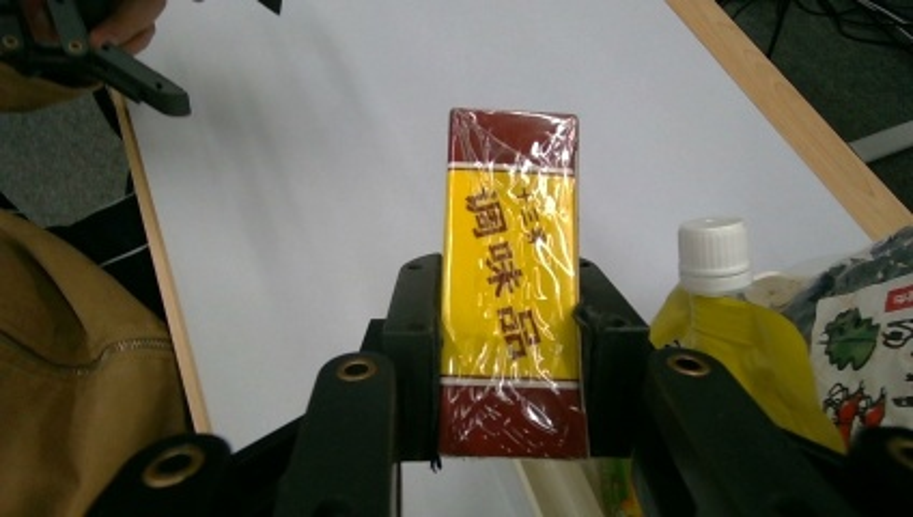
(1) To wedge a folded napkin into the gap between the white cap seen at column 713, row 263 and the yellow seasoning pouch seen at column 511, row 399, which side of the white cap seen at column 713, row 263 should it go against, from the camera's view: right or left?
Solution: left
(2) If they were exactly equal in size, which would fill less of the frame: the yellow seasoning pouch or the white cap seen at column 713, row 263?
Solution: the white cap
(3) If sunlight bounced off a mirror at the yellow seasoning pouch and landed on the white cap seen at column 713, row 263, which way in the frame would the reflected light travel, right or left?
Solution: right
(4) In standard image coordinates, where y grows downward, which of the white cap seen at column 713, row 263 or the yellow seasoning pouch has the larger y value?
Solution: the yellow seasoning pouch
